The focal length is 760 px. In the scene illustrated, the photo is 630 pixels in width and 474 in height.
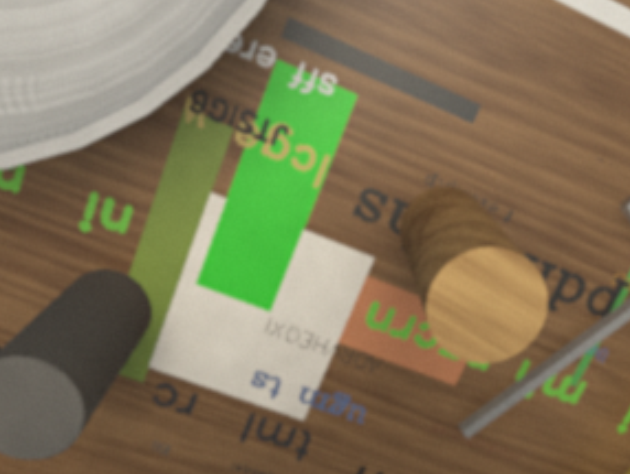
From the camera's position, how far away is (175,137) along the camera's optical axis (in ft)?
0.734

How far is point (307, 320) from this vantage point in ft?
0.774

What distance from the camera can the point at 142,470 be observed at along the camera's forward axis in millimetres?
250

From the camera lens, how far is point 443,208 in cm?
19.7

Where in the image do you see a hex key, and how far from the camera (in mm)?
(604,325), 228 mm

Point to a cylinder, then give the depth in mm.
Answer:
(58, 367), 170 mm

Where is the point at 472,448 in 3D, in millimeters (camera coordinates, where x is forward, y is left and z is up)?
(245, -53, -71)

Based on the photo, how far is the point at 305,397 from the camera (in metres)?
0.242

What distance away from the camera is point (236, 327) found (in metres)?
0.237

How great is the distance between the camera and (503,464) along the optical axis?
0.247 metres

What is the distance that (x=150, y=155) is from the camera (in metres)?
0.225
